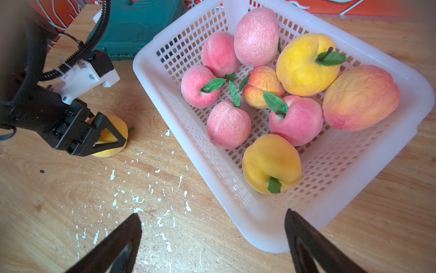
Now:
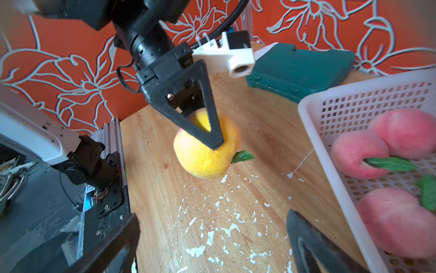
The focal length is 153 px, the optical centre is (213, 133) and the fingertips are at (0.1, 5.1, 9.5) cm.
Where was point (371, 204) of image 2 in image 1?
[209, 124]
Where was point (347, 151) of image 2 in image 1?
[187, 90]
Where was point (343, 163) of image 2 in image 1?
[191, 101]
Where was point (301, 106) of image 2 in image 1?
[135, 65]
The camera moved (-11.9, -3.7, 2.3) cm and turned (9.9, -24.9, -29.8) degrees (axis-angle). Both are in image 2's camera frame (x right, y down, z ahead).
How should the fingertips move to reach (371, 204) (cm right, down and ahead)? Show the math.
Match in image 1: (209, 124)
Lens distortion: small
Corrected for the turn = (209, 124) rotated by (-9.9, 24.9, 29.8) degrees = (275, 168)
Parallax in x = 275 − 371 = -96 px
Pixels from centre = 275 − 213 = 62 px
Depth = (focal length × move right − pixels from centre × move ahead) / parallax = (153 × (-11.9) − 62 × 2.3) / (-96) = (-1820.7 − 142.6) / (-96) = -1963.3 / (-96) = 20.5 cm
Right of the camera ≈ 21.2 cm
Down from the camera ≈ 8.9 cm
Offset = (right, down, depth) − fingertips = (21.2, 8.9, 20.5) − (0.1, 5.1, 9.5) = (21.1, 3.8, 11.0) cm
Would the fingertips close on that exact spot? no
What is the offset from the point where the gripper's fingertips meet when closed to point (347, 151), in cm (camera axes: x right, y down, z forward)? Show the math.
Match in image 1: (187, 90)
Lens distortion: small
Corrected for the turn = (187, 90) rotated by (-9.9, 24.9, 29.8) degrees = (270, 126)
Parallax in x = 270 − 347 = -77 px
Pixels from centre = 270 − 213 = 57 px
Depth = (focal length × move right − pixels from centre × move ahead) / parallax = (153 × (-11.9) − 57 × 2.3) / (-77) = (-1820.7 − 131.1) / (-77) = -1951.8 / (-77) = 25.3 cm
Right of the camera ≈ 22.3 cm
Down from the camera ≈ 2.9 cm
Offset = (right, down, depth) − fingertips = (22.3, 2.9, 25.3) − (0.1, 5.1, 9.5) = (22.2, -2.2, 15.8) cm
Would the fingertips close on that exact spot? no
